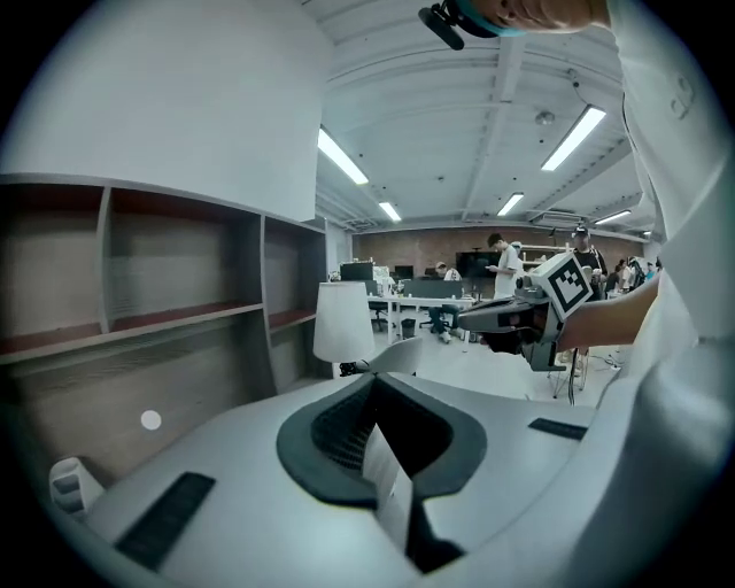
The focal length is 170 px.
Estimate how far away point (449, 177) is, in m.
2.663
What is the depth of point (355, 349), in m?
0.379
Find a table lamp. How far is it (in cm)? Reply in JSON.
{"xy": [342, 331], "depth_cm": 37.6}
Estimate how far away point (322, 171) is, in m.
2.529
